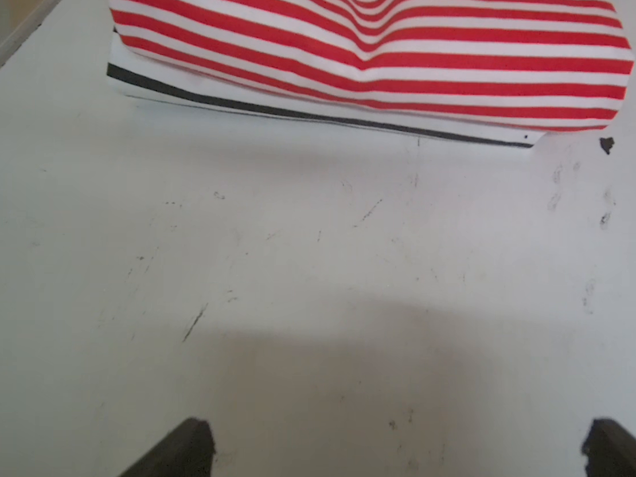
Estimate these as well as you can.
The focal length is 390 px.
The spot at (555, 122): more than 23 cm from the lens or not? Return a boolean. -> false
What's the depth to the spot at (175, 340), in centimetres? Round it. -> The depth is 16 cm.
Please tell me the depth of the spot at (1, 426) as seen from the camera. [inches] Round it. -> That's 6 in.
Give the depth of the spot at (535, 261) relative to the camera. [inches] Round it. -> I'd say 6 in.
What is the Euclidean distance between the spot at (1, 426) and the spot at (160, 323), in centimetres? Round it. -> Just about 5 cm.
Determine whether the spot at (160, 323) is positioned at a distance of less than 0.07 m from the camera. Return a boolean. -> false
